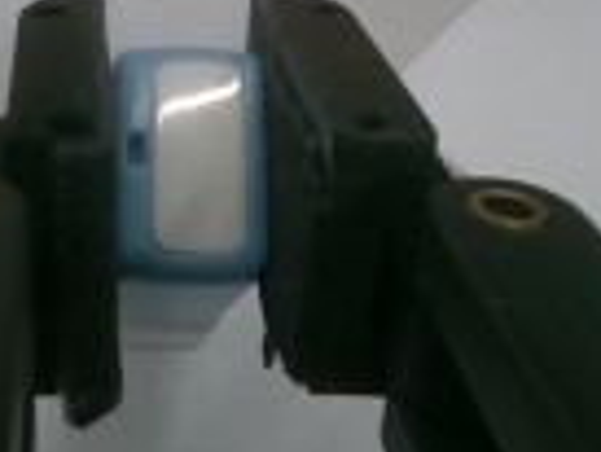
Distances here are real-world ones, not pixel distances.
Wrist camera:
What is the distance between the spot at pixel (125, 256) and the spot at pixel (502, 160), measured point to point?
About 102 mm.
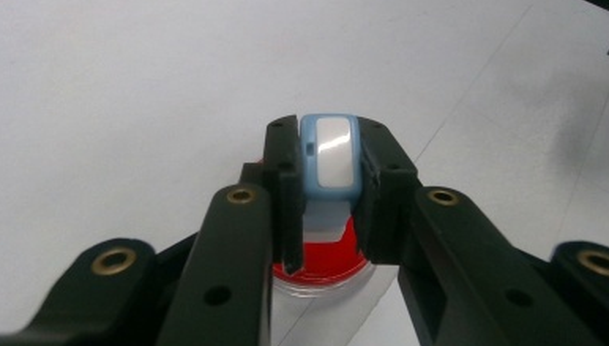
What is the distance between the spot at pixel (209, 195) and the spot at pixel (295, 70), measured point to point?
About 113 mm.
